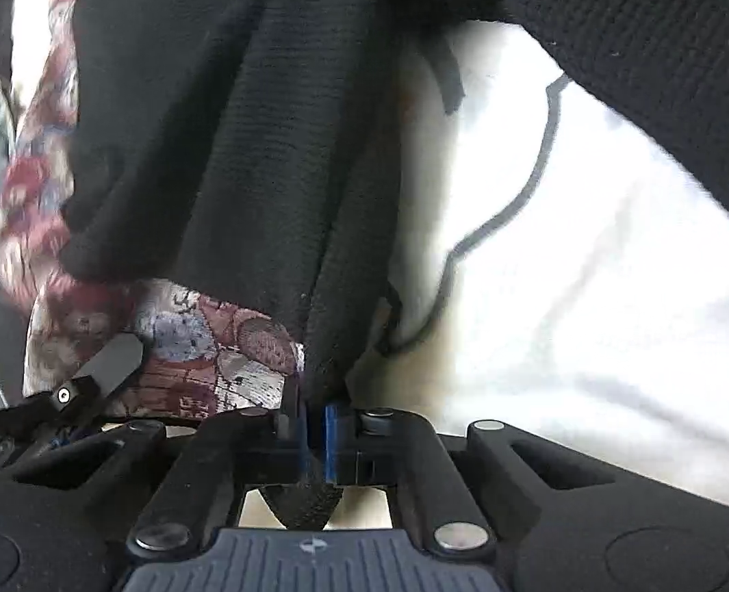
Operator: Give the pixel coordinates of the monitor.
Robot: This image doesn't seem to have a monitor in it.
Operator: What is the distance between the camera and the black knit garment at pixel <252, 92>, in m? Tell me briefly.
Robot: Somewhere near 0.145 meters.
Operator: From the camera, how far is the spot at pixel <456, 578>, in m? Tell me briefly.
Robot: Depth: 0.053 meters.
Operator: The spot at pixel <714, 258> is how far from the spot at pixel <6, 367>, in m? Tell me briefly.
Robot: roughly 0.359 meters
